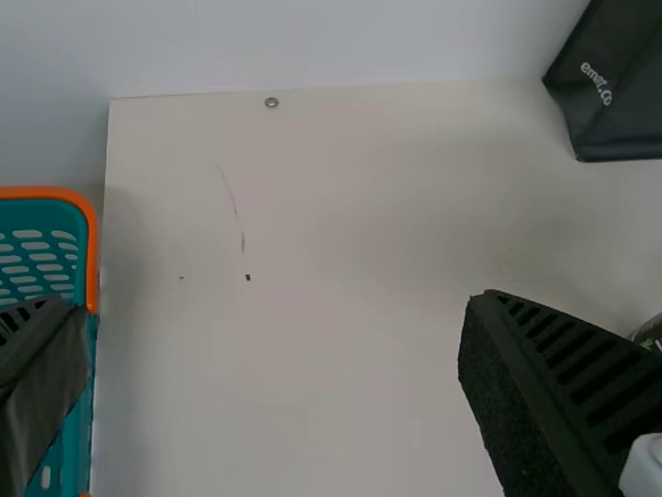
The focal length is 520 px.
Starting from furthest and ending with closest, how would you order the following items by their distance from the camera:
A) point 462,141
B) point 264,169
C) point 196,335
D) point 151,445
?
1. point 462,141
2. point 264,169
3. point 196,335
4. point 151,445

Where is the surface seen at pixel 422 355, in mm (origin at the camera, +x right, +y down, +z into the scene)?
(77, 90, 440)

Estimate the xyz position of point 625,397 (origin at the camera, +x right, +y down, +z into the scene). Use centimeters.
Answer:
(4.5, 2.3, 8.1)

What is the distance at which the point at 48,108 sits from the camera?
53.4 cm

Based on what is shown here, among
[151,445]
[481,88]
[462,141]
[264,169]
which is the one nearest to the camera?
[151,445]

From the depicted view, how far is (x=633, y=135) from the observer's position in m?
0.55

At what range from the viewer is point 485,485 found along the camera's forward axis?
0.39 meters

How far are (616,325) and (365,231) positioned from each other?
24.0 centimetres

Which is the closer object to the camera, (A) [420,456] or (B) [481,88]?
(A) [420,456]

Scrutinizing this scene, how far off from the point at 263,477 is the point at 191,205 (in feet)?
0.82

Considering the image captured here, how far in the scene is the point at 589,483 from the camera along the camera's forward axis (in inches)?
2.72

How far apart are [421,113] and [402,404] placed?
0.31m

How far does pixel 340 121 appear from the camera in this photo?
55.4 centimetres

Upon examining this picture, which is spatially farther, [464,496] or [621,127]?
[621,127]

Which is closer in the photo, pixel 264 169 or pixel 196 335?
pixel 196 335

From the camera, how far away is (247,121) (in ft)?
1.78

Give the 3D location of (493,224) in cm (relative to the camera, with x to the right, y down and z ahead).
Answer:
(15.7, -2.3, 51.1)

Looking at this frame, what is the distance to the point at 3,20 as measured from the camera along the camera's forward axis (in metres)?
0.44

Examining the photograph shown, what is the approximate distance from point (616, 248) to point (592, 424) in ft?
1.63

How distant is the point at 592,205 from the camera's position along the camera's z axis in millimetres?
535

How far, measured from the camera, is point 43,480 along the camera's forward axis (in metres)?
0.48

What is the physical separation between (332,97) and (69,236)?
303mm

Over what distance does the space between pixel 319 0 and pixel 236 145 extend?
156 mm
